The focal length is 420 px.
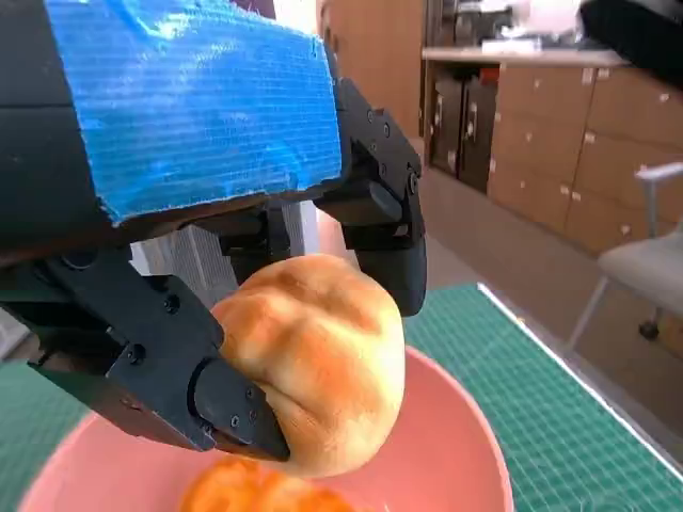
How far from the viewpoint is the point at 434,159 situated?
3232 mm

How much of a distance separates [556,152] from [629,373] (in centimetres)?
115.0

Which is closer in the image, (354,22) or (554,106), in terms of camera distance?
(554,106)

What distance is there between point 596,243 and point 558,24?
127.1 centimetres

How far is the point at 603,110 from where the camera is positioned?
5.896ft

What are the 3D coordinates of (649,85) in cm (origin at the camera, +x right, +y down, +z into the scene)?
(119.9, -67.0, 160.7)

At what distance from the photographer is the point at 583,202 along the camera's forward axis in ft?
6.47

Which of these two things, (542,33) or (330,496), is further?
(542,33)

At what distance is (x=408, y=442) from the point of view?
230 mm

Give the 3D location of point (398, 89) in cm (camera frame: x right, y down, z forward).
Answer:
(45.2, -131.3, 323.0)

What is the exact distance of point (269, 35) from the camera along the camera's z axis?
0.07m

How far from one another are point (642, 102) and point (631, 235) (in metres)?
0.54

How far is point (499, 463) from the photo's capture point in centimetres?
17.2

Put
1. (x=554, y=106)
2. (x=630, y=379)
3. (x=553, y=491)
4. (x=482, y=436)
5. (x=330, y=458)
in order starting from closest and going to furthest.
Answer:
1. (x=330, y=458)
2. (x=482, y=436)
3. (x=553, y=491)
4. (x=630, y=379)
5. (x=554, y=106)

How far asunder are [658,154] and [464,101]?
54.40 inches

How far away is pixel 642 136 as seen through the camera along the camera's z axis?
1659 mm

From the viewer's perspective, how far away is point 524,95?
7.233 feet
